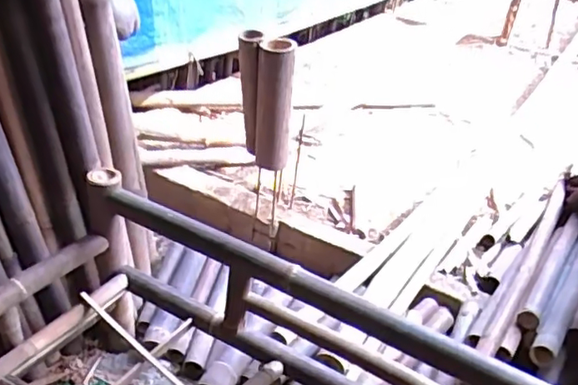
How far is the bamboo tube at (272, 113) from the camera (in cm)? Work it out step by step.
Opposite edges: (278, 38), (269, 170)
True size ≈ 39.8 cm
Size in pixels = √((278 - 269)² + (170 - 38)²) = 132 px
Focal length ≈ 590 px
Depth = focal length × true size / size in pixels = 590 × 39.8 / 132 = 177.9 cm
